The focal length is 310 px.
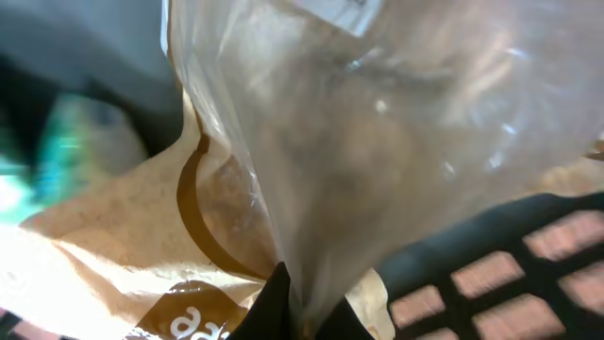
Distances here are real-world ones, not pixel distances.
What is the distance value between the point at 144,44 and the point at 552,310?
7.77 inches

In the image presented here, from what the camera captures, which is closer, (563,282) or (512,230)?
(563,282)

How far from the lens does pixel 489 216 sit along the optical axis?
15.1cm

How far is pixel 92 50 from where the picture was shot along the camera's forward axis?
0.14m

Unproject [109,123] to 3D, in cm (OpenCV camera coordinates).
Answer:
(-8.4, -2.1, 13.2)

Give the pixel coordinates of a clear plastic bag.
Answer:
(396, 123)

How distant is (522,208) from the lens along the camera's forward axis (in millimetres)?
144

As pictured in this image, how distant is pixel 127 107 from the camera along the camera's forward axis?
146mm

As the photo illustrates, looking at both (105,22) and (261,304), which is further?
(105,22)

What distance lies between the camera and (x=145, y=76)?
139mm

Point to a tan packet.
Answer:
[123,255]

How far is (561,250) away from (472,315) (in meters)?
0.05

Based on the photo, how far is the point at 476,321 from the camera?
0.13m

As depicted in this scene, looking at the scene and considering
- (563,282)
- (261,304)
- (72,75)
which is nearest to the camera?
(261,304)

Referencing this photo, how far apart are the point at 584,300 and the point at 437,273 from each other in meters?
0.06

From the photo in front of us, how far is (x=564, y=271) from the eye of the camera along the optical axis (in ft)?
0.40

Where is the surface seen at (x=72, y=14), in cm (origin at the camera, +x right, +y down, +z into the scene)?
(-9.8, -6.7, 12.9)

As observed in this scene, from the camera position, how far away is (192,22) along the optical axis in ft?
0.40

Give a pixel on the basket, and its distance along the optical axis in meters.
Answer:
[491, 274], 0.140 meters

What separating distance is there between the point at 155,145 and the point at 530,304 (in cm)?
18.1
